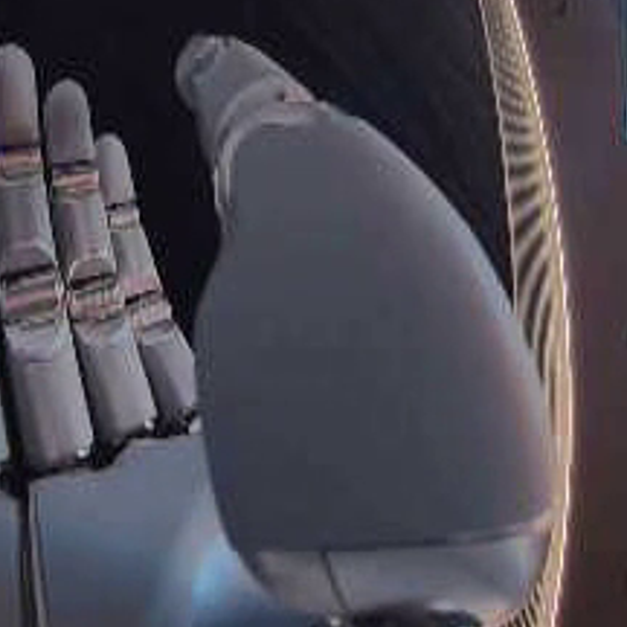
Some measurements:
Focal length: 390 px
* **range to the spot at 500,213:** 1.97m.
* **farther item, the spot at 576,204 vs the spot at 538,91:** The spot at 538,91.
* **the spot at 494,216 distance to camera:** 1.91m.
* **deeper object, the spot at 550,303 vs the spot at 489,68:** The spot at 489,68.
* **the spot at 422,50 observed depth:** 1.62m.
* **the spot at 489,68 ↔ the spot at 422,50 distance:** 0.94m.
